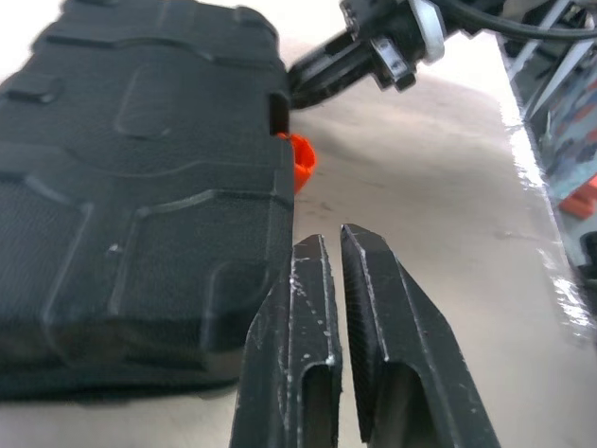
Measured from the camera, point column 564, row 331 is 21.1cm away.
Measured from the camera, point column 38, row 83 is 16.4cm away.
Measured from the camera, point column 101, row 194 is 12.7cm away.
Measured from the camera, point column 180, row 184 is 13.6cm away.
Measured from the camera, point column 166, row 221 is 12.5cm away.
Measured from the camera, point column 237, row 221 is 13.1cm away.
